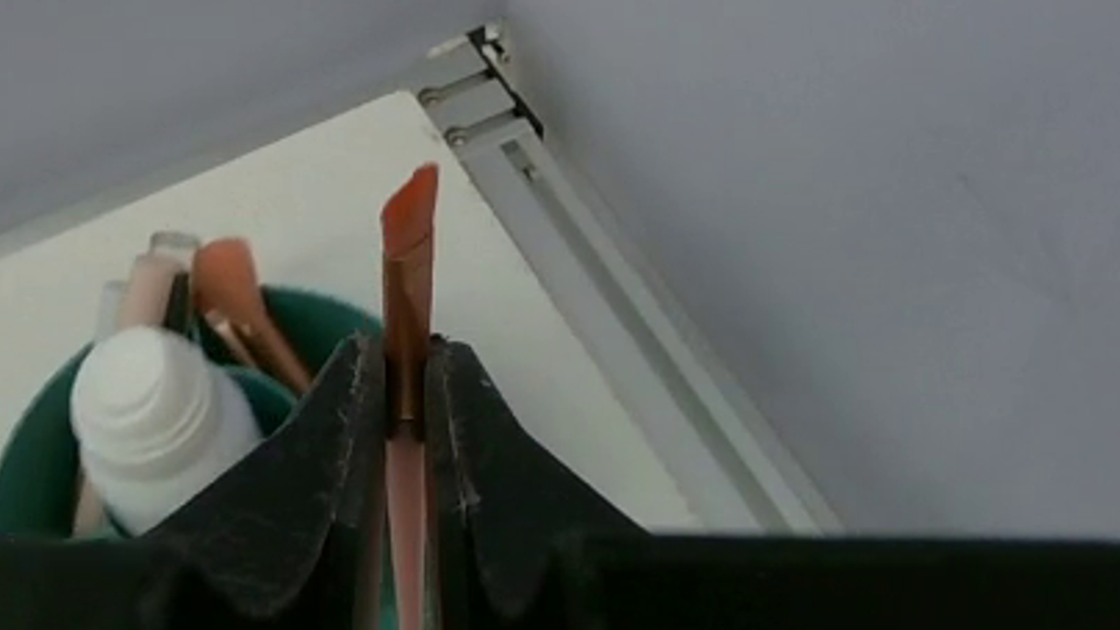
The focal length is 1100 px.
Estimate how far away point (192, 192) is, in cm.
50.2
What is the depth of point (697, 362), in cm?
45.9
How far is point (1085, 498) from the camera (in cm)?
30.8
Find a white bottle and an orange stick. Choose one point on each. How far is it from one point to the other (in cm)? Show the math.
White bottle: pixel (159, 414), depth: about 24.9 cm
Orange stick: pixel (408, 245), depth: about 12.6 cm
Offset across the image: about 7.0 cm
Depth offset = 24.9 - 12.6 = 12.3 cm
Total distance = sqrt(offset across the image^2 + depth offset^2) = sqrt(7.0^2 + 12.3^2) = 14.2 cm
